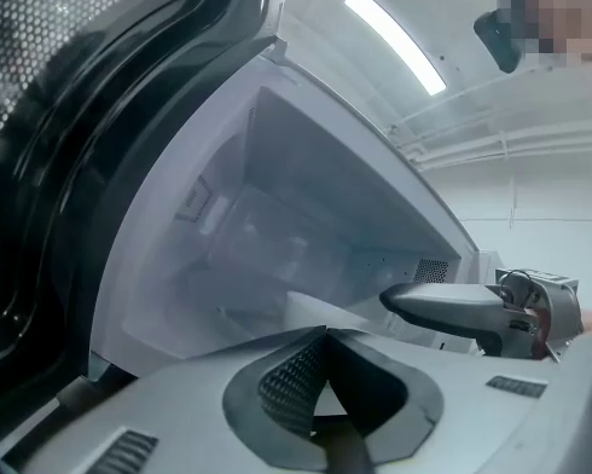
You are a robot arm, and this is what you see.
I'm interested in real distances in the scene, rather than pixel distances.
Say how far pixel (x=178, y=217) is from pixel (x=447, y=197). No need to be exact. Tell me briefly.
Pixel (x=178, y=217) and pixel (x=447, y=197) sit about 110 in from each other.
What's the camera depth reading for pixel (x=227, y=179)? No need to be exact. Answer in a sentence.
The estimated depth of pixel (x=227, y=179) from the camera is 10 in.
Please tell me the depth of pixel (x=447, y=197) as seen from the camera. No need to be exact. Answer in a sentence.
In this image, the depth of pixel (x=447, y=197) is roughly 75 in.
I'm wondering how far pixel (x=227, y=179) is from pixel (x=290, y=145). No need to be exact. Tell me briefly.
distance from pixel (x=290, y=145) to pixel (x=227, y=179) is roughly 6 in
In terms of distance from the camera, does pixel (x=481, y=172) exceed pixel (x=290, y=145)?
Yes.
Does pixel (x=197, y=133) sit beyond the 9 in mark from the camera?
No.
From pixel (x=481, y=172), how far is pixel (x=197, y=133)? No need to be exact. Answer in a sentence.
In the real scene, pixel (x=481, y=172) and pixel (x=197, y=133) are separated by 116 in, point to point.
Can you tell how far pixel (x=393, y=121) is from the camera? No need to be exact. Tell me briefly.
From the lens, pixel (x=393, y=121) is about 90 in away.
